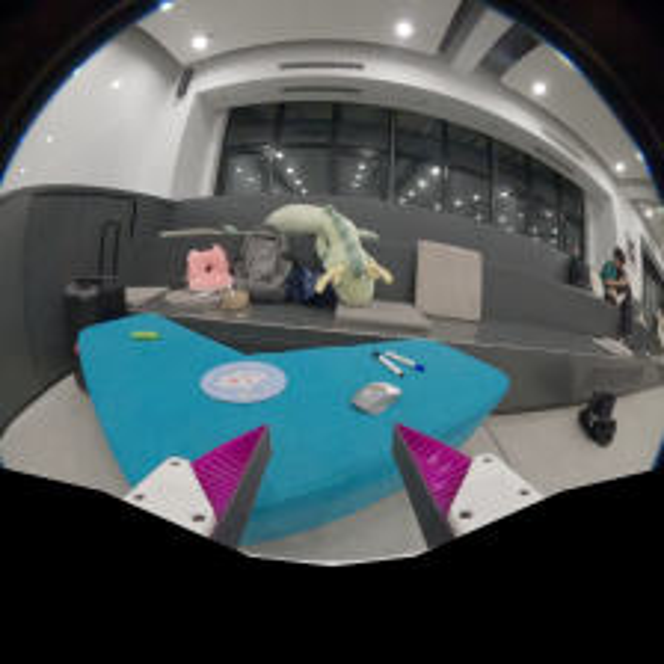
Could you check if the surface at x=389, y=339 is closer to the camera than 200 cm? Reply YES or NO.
YES
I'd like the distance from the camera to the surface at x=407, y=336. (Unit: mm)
Approx. 1055 mm
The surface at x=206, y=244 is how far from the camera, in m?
Approx. 1.525 m
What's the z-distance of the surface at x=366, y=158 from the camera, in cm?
Approx. 260.6 cm
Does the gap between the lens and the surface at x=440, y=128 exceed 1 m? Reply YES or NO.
YES
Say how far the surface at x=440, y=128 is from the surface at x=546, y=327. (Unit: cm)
Approx. 282.6 cm
